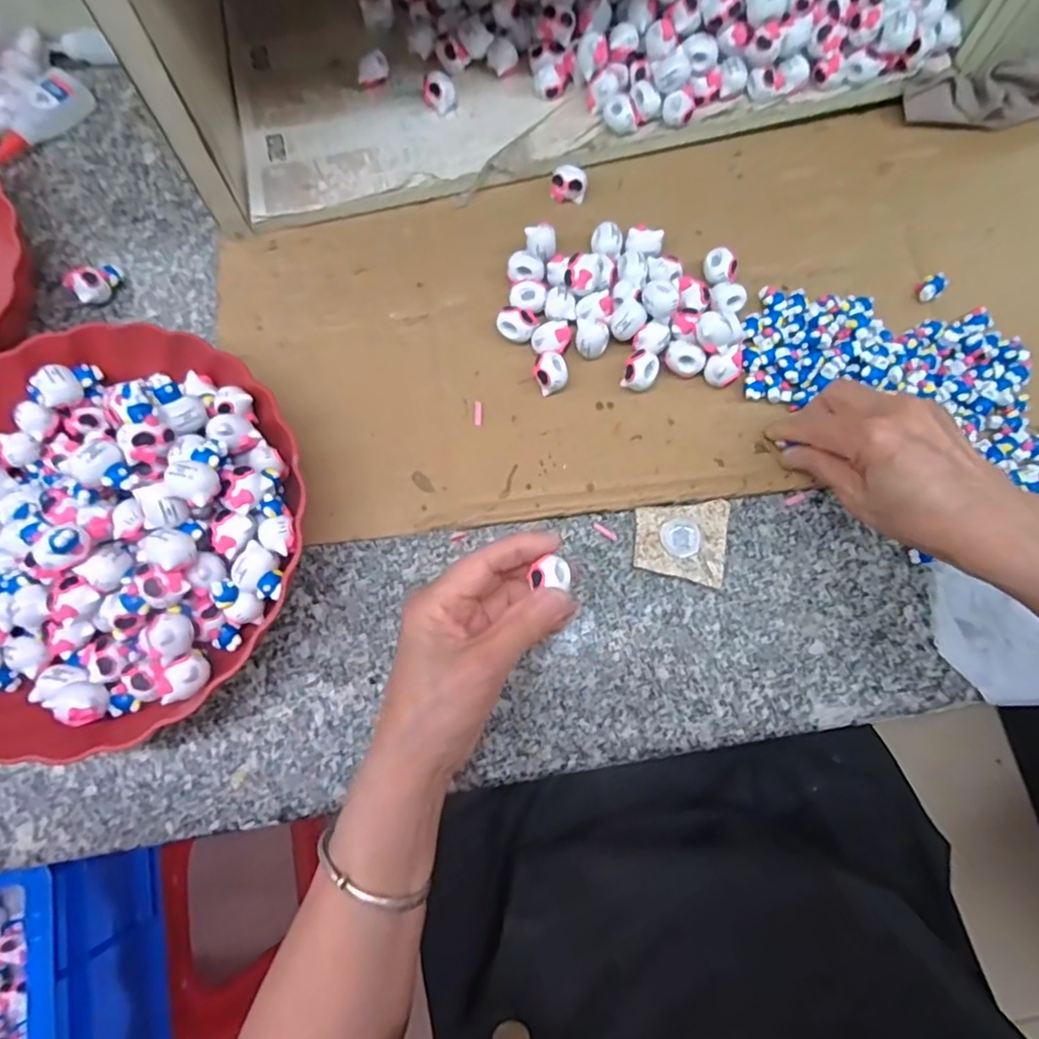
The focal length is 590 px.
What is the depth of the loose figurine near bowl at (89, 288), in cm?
40.9
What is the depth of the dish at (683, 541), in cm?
37.0
